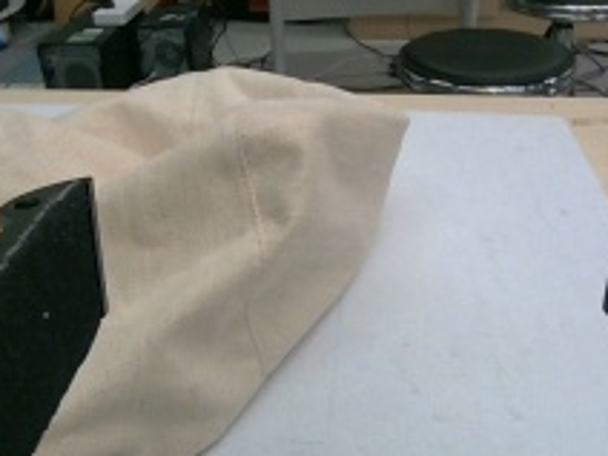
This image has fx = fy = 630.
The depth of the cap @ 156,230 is 7.8 in.
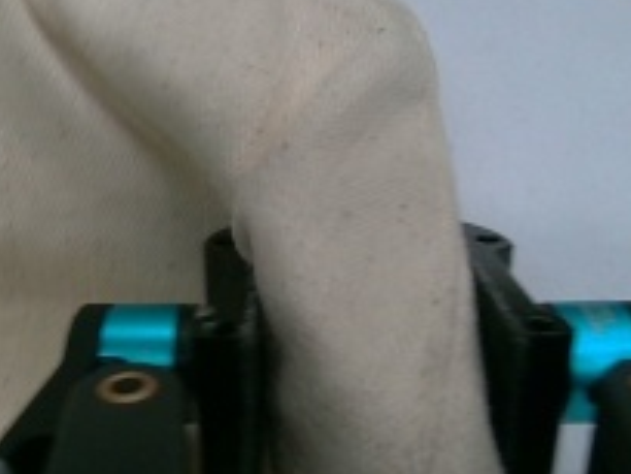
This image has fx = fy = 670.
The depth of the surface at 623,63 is 5.7 in.
